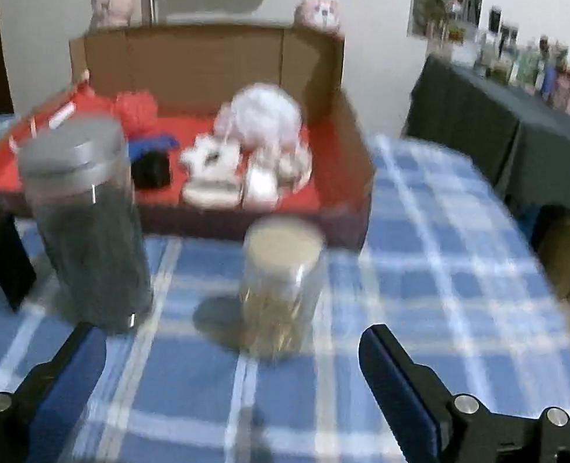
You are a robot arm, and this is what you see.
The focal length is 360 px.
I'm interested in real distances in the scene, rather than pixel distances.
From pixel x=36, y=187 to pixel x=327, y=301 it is 193 millimeters.
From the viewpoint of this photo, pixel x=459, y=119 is 941 millimeters away.
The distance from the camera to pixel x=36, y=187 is 131 millimeters.
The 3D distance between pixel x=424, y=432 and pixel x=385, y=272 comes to 213 millimeters.
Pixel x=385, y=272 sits 275 millimeters from the camera.
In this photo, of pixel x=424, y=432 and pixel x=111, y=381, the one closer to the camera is pixel x=424, y=432.
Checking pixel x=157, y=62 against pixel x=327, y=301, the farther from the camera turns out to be pixel x=157, y=62.
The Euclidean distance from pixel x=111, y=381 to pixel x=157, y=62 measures 409 millimeters.
